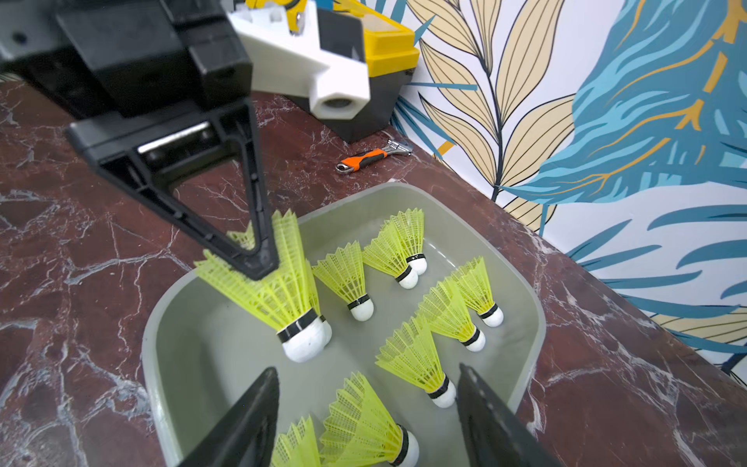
Question: What is the depth gap between the gripper fingertips and the storage box at (528, 360), along the approach direction only (cm)? Reply in plain English.
Answer: 11.5 centimeters more.

Question: Along the approach direction, how far must the gripper still advance to reach the held shuttlecock at (283, 299) (cm)? Reply in plain English.
Answer: Roughly 5.8 centimeters ahead of the tips.

Question: Which way should I jog the tool to line it up with the storage box at (528, 360), left or right? Reply in plain English.
Answer: From what I can see, right.

